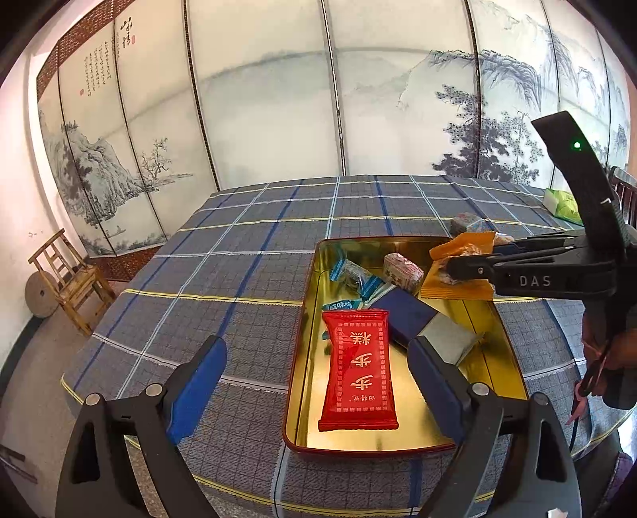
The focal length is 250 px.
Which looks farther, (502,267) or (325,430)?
(325,430)

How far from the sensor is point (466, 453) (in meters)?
0.041

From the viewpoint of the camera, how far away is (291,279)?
0.325m

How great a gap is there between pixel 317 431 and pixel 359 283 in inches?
6.55

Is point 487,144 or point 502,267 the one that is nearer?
point 502,267

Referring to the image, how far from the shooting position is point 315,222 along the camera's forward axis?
0.446 m

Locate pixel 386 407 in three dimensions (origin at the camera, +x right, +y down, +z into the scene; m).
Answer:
(0.054, 0.105, 0.163)

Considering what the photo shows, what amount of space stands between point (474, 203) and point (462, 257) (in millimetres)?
405

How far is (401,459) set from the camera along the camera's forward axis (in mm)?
137

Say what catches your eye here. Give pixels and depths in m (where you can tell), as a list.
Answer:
- wooden chair (70, 279)
- orange snack packet (462, 247): 0.185 m
- gold tin (502, 351): 0.157 m
- dark blue box (406, 315): 0.229 m
- red packet (360, 371): 0.186 m
- green bag (561, 203)

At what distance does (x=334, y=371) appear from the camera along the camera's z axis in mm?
185

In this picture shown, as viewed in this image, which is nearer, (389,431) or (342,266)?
(389,431)

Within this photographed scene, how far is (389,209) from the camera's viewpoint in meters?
0.462

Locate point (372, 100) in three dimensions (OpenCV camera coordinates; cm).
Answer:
(17.7, -54.6, 63.1)

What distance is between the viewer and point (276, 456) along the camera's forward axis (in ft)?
0.496

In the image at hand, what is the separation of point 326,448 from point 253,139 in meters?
0.883

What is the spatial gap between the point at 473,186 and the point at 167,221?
1.314m

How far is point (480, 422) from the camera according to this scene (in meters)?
0.050
